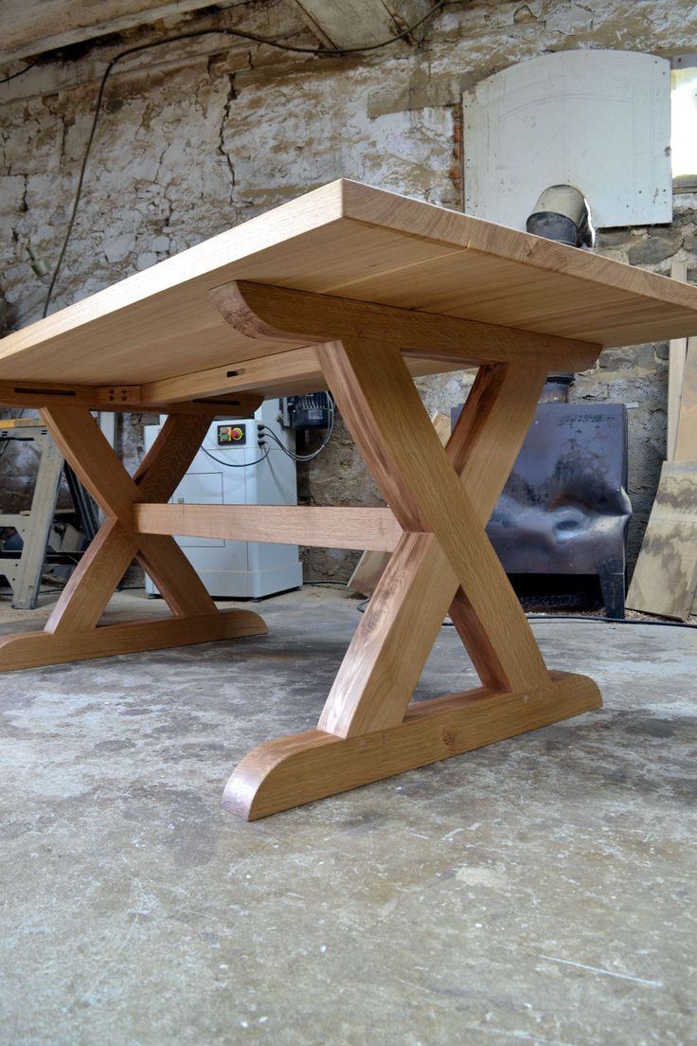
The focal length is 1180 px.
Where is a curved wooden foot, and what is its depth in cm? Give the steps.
Location: (398, 744)
Endpoints: (223, 797), (596, 687)
Size in the image = √((596 − 223)² + (797 − 687)²) = 389 px
Real size ≈ 67.1 cm
Depth = focal length × real size / size in the image = 1180 × 67.1 / 389 = 203.5 cm
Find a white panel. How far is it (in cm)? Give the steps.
Location: (572, 138)
Endpoints: (465, 147), (668, 128)
Size in the image = √((668 − 465)² + (147 − 128)²) = 204 px
Real size ≈ 67.7 cm
Depth = focal length × real size / size in the image = 1180 × 67.7 / 204 = 391.6 cm
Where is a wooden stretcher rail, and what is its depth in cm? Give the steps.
Location: (275, 523)
Endpoints: (133, 516), (401, 530)
Size in the image = √((401 − 133)² + (530 − 516)²) = 268 px
Real size ≈ 54.6 cm
Depth = focal length × real size / size in the image = 1180 × 54.6 / 268 = 240.4 cm
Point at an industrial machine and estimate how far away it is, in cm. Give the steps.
Location: (240, 483)
Endpoints: (240, 599), (243, 419)
Size in the image = √((243 − 240)² + (599 − 419)²) = 180 px
Real size ≈ 60.6 cm
Depth = focal length × real size / size in the image = 1180 × 60.6 / 180 = 397.3 cm
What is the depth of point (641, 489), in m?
3.915
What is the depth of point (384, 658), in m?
2.033
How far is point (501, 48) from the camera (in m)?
4.033
